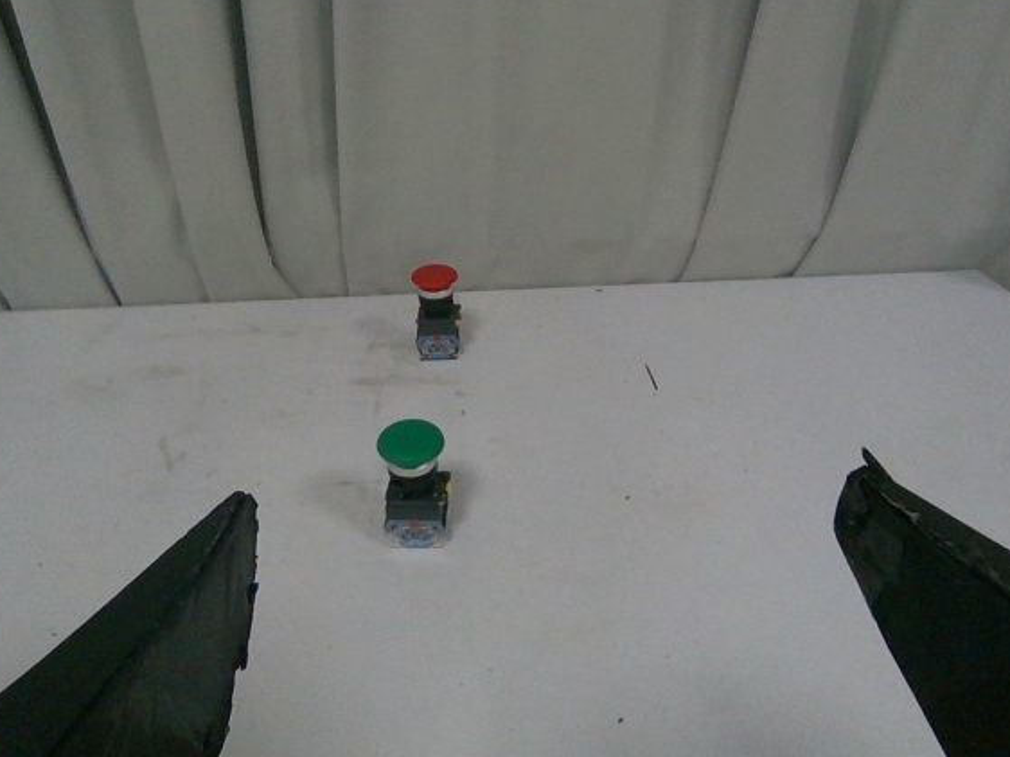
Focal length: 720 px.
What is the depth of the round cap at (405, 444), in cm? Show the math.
True size ≈ 3.6 cm
Endpoints: (378, 444), (442, 444)
Size in the image = 442 - 378 = 64 px
Distance = focal length * true size / size in the image = 720 * 3.6 / 64 = 40.5 cm
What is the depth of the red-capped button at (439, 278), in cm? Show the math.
True size ≈ 3.7 cm
Endpoints: (412, 278), (457, 278)
Size in the image = 457 - 412 = 45 px
Distance = focal length * true size / size in the image = 720 * 3.7 / 45 = 59.2 cm
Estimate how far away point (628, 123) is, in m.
0.61
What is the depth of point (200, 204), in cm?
62.8
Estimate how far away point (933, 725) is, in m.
0.09
